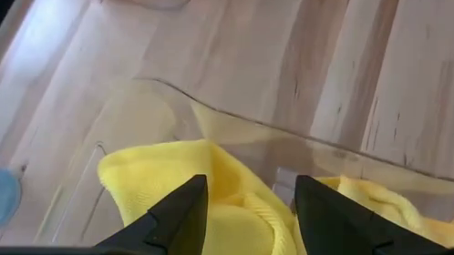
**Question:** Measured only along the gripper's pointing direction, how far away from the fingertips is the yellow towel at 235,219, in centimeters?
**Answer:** About 5.8 centimeters.

